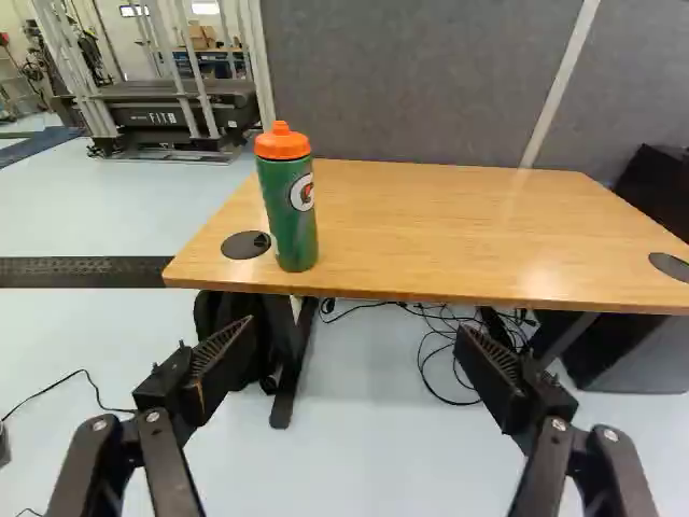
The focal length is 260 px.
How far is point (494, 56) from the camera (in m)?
0.657
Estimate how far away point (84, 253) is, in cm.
153.9
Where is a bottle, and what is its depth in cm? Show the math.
Position in the image: (287, 198)
Endpoints: (278, 120), (297, 271)
Span in pixels = √((297 − 278)² + (271 − 120)²) = 152 px
True span ≈ 20.6 cm
Distance = focal length × true span ÷ span in pixels = 260 × 20.6 ÷ 152 = 35.2 cm
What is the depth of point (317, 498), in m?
0.682
